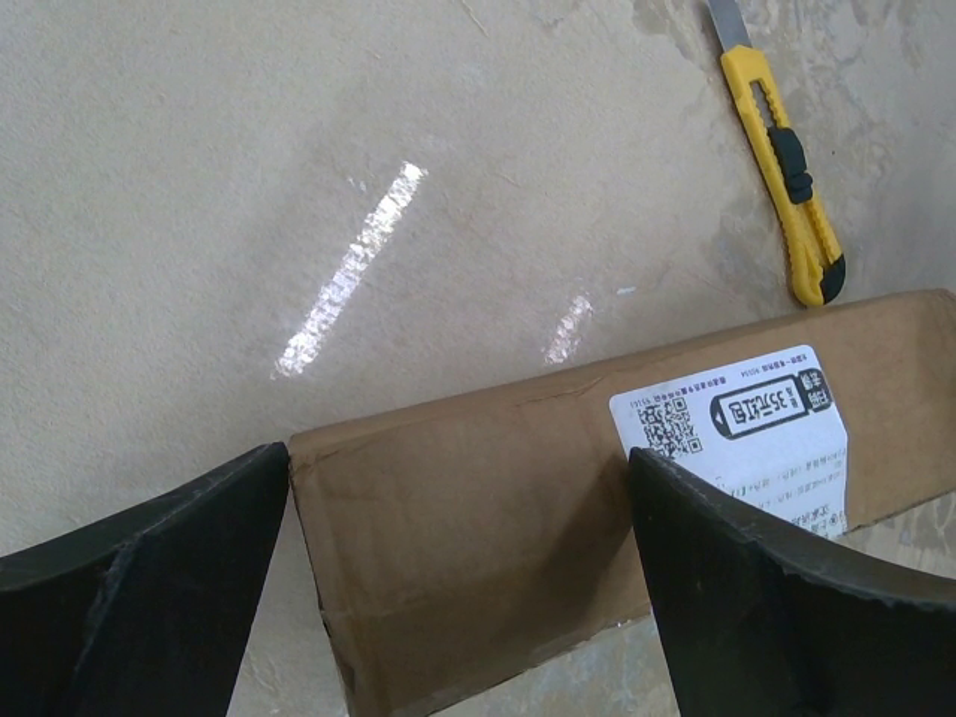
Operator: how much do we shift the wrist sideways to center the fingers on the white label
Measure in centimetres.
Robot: Right by 8.6cm
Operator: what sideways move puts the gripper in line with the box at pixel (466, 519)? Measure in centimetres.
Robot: Right by 0.3cm
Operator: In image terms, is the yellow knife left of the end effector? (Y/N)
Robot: N
